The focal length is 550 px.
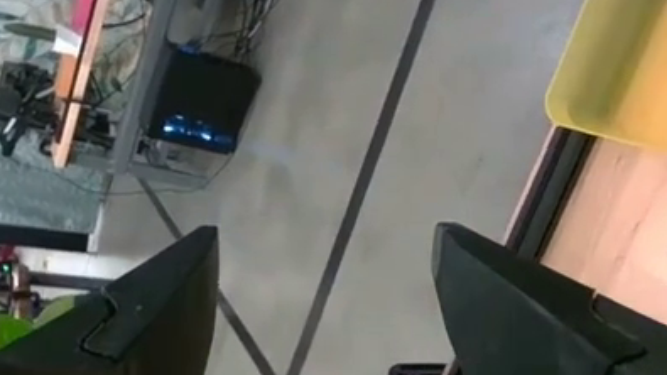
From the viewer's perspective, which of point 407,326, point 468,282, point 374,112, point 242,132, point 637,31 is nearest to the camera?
point 468,282

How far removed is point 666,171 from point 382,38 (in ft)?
5.56

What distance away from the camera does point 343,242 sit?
1923 millimetres

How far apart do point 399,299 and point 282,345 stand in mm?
625

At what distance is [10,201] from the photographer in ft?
9.90

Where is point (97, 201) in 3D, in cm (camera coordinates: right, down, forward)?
(-147.0, 9.1, 325.4)

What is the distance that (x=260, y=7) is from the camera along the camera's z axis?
2.84 meters

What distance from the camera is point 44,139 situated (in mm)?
2444

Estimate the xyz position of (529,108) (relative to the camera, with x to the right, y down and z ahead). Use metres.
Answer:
(0.490, -0.201, 1.446)

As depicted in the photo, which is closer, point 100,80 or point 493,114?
point 493,114

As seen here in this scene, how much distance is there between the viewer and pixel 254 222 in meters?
2.46

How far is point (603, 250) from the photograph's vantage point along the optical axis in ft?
1.31

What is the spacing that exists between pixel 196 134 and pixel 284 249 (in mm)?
716

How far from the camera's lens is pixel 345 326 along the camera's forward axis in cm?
182.7

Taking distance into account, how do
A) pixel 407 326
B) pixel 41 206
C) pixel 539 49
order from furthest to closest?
pixel 41 206
pixel 407 326
pixel 539 49

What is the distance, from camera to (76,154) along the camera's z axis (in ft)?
7.66

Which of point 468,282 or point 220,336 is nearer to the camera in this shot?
point 468,282

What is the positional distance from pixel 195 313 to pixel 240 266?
2.45 meters

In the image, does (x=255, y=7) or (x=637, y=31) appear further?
(x=255, y=7)

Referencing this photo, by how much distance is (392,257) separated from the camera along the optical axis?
172.3 centimetres

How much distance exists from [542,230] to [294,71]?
2113 millimetres

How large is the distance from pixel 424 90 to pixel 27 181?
247.6cm

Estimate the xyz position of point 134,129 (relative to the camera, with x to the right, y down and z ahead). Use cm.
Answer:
(-87.9, -25.6, 231.6)
